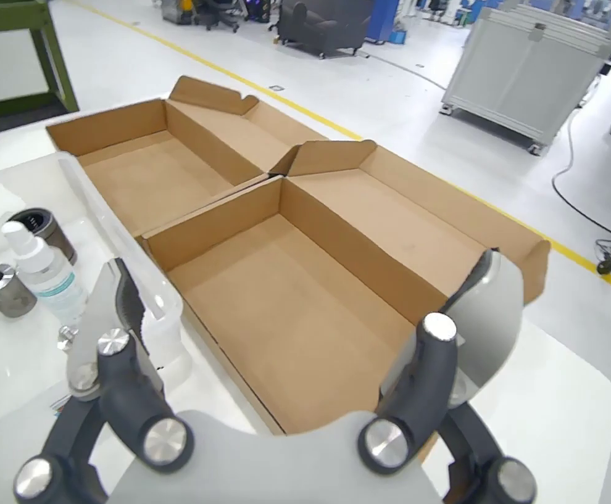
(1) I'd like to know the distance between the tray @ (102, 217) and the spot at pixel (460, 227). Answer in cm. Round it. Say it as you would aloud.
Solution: fifty centimetres
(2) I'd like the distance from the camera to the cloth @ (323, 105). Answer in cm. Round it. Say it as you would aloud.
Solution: no cloth in view
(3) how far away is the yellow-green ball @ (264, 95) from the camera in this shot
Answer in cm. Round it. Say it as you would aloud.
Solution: not in the image
